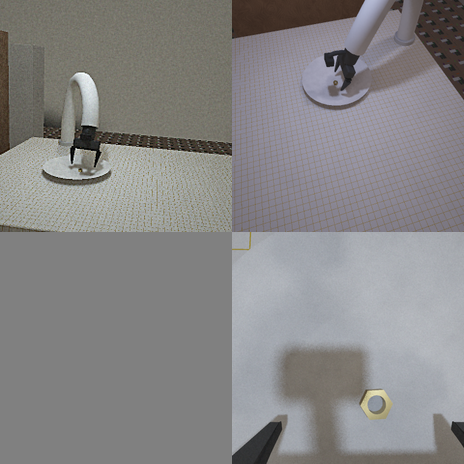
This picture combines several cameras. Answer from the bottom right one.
**Is the target, the nut, left or right of where the fingers are? Answer in a sentence.**
In this image, the nut sits on the gripper's right.

**Depth to the nut, please. Answer in a sentence.**
The distance from the camera to the nut is 118 millimeters.

